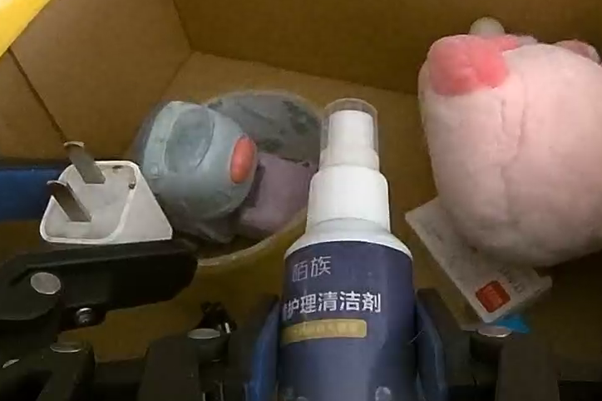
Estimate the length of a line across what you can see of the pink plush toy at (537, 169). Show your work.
Actual span: about 6.6 cm
Edge pixels: (526, 263), (553, 44)
Apparent span = sqrt((553 - 526)^2 + (263 - 44)^2) = 221 px
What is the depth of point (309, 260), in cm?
13.0
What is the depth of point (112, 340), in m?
0.227
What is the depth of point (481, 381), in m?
0.093
